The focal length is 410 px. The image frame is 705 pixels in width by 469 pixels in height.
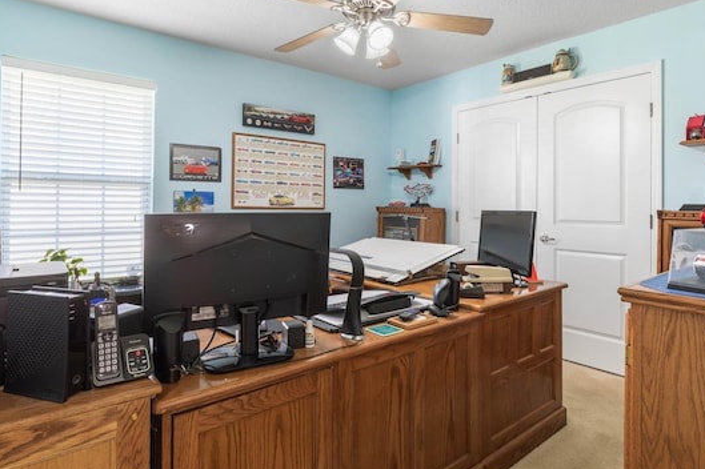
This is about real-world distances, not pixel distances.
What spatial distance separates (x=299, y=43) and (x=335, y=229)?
232 cm

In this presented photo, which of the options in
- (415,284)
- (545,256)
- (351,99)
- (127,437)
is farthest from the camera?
(351,99)

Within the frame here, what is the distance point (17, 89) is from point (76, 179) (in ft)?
2.28

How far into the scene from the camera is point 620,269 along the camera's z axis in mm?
3278

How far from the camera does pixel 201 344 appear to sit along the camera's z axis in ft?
4.99

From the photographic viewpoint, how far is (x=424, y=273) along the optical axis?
2.55 metres

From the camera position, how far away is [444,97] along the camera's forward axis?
173 inches

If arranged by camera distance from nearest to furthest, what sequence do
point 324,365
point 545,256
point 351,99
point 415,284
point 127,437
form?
1. point 127,437
2. point 324,365
3. point 415,284
4. point 545,256
5. point 351,99

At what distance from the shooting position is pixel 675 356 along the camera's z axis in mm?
1169

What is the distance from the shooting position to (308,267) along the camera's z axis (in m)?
1.40

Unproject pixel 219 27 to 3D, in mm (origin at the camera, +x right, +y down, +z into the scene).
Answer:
(-1057, -1642, 3128)

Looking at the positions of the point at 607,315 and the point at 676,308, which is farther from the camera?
the point at 607,315

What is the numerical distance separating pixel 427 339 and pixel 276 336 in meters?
0.63

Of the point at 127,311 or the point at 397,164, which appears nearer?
the point at 127,311

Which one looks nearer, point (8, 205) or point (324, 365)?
point (324, 365)

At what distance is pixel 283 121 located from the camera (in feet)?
13.3

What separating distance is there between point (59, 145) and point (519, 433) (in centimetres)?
353

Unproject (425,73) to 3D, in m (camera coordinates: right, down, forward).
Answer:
(0.78, -1.72, 4.31)

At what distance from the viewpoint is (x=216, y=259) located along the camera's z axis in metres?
1.20

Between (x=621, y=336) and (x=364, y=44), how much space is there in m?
3.18

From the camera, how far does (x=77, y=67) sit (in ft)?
9.49

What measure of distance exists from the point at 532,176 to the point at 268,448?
3.35 m

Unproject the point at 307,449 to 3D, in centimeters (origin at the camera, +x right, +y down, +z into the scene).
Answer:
(-15, 70, 136)
